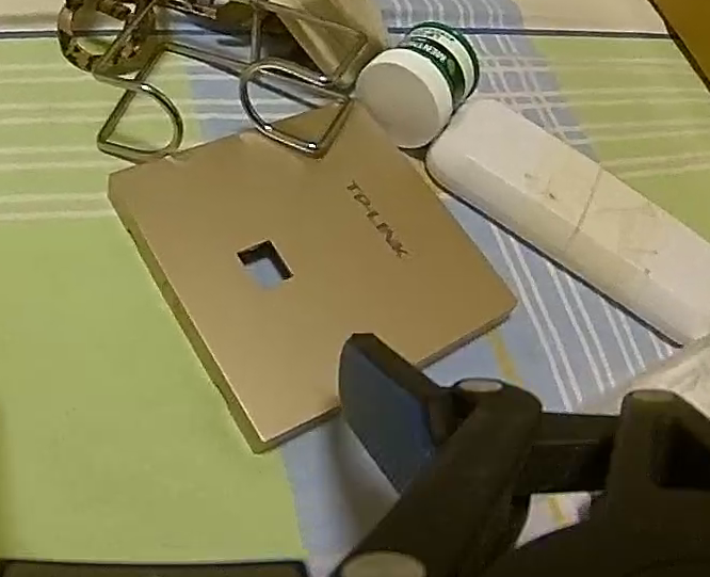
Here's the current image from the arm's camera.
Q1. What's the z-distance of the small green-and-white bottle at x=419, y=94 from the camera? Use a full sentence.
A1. The small green-and-white bottle at x=419, y=94 has a depth from the camera of 23.8 centimeters.

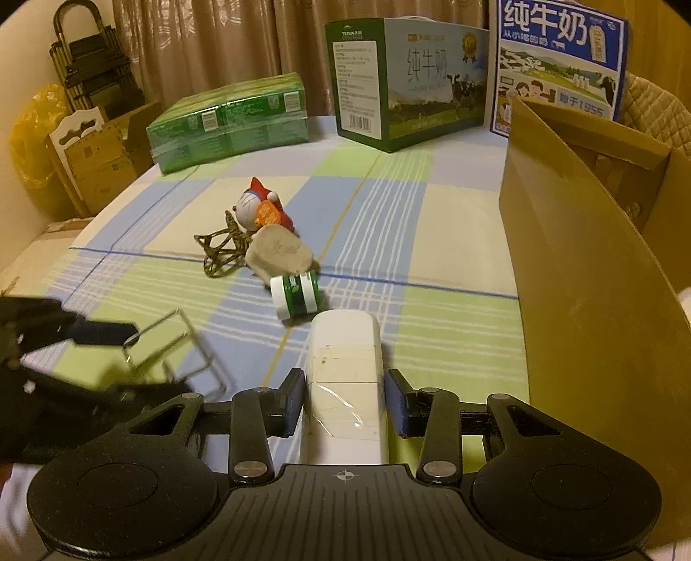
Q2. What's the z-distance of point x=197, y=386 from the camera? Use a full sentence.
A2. Point x=197, y=386 has a depth from the camera of 19.9 centimeters.

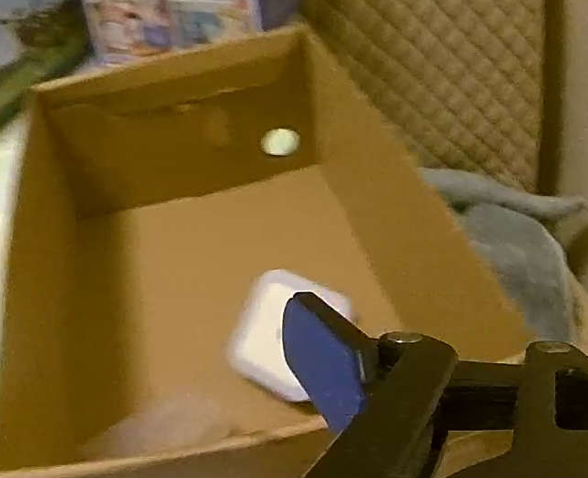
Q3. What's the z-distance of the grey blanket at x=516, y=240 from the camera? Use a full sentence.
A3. The grey blanket at x=516, y=240 has a depth from the camera of 80.7 centimeters.

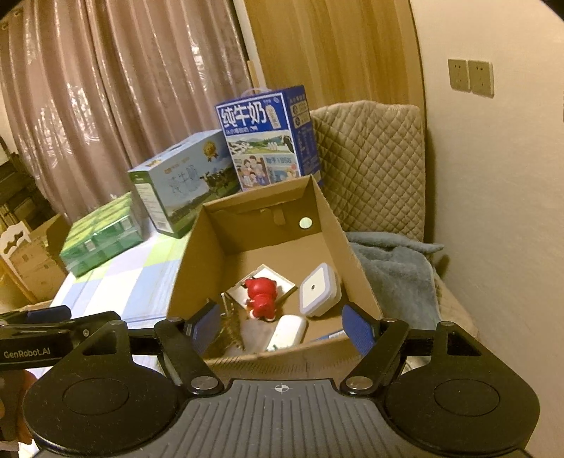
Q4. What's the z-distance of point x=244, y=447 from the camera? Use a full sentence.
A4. Point x=244, y=447 has a depth from the camera of 3.7 centimeters.

